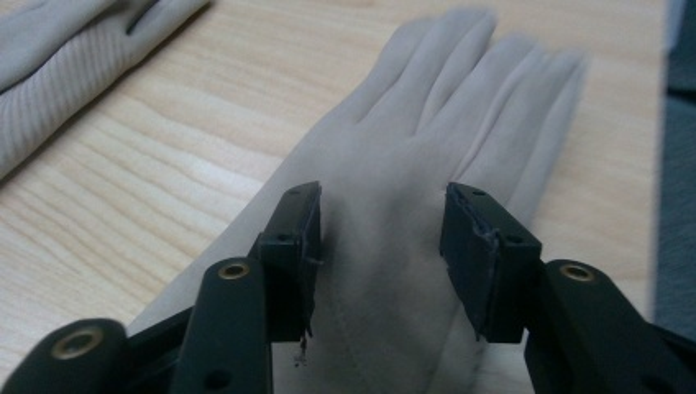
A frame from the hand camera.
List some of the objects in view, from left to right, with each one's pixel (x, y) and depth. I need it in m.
- gray fabric glove: [56, 56], 0.146 m
- gray fabric glove: [440, 105], 0.141 m

